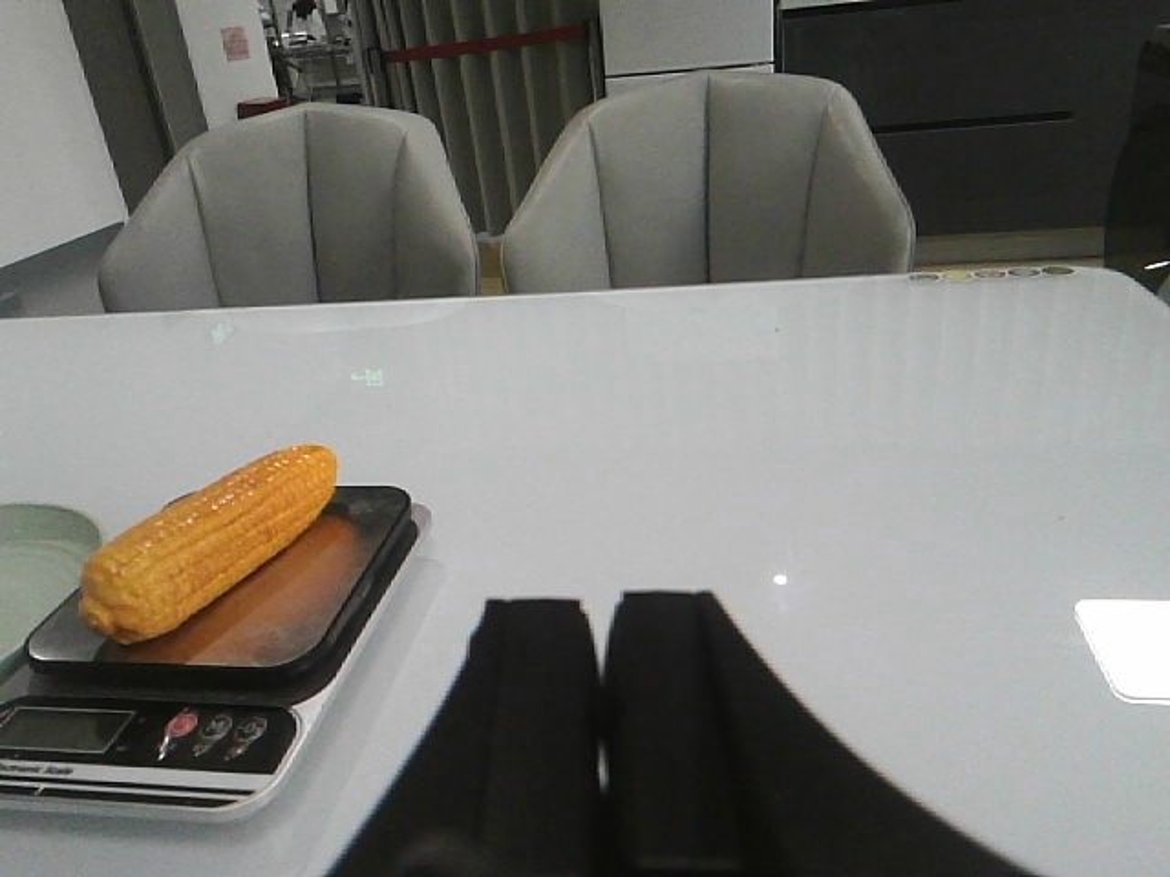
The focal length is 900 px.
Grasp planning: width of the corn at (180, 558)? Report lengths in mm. 43 mm
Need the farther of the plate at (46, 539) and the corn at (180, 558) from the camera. the plate
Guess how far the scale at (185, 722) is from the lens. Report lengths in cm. 34.9 cm
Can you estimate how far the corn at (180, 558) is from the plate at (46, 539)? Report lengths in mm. 195 mm
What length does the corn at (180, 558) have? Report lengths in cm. 13.0 cm
